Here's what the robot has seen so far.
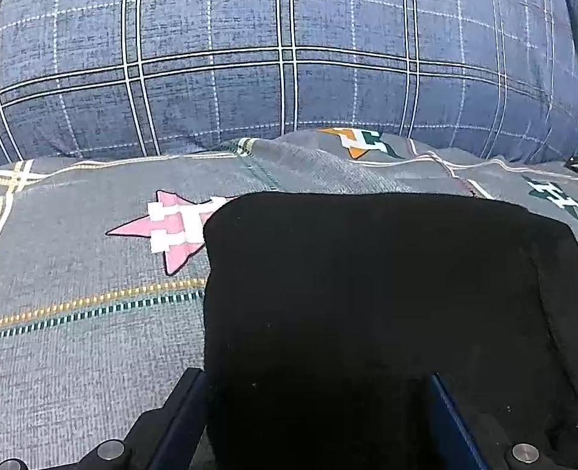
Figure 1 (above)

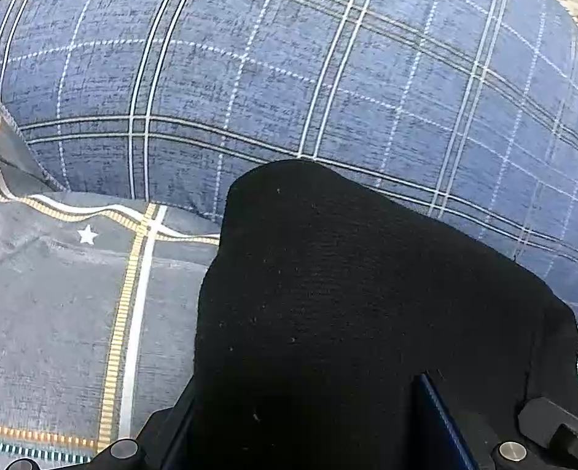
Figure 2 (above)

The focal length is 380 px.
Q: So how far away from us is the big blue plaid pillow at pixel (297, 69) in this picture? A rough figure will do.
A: roughly 13 in
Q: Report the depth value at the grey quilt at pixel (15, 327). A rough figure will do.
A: roughly 8 in
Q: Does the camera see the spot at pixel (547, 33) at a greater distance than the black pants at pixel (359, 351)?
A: yes
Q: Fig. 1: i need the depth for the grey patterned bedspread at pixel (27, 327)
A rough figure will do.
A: roughly 7 in
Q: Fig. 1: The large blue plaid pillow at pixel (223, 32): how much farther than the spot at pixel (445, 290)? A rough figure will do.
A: roughly 8 in
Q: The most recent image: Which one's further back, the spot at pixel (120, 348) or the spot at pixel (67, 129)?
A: the spot at pixel (67, 129)
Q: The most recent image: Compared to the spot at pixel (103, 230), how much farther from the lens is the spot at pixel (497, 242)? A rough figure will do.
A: roughly 6 in
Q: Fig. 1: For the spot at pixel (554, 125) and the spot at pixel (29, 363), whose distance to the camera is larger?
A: the spot at pixel (554, 125)
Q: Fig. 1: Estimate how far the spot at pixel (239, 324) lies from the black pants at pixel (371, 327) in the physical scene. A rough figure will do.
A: roughly 2 in
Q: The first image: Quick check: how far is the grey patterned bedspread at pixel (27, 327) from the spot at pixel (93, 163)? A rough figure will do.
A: roughly 9 in
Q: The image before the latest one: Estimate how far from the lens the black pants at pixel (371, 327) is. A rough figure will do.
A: roughly 5 in
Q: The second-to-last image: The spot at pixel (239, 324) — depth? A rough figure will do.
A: roughly 5 in
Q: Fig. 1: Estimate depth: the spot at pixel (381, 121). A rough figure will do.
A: roughly 18 in
